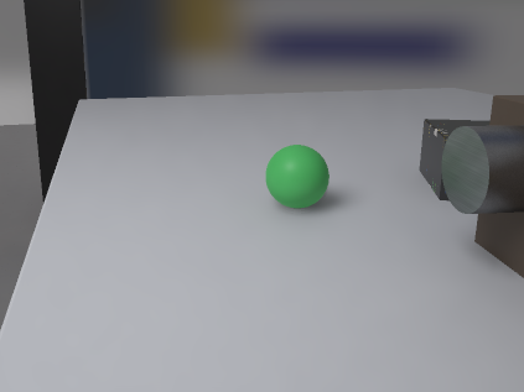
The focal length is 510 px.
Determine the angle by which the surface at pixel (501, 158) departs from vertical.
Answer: 29 deg
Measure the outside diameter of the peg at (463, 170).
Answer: 4cm
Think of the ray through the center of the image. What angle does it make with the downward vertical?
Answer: 71 deg
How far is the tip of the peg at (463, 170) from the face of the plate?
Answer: 3cm
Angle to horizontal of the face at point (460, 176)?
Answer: 90 deg
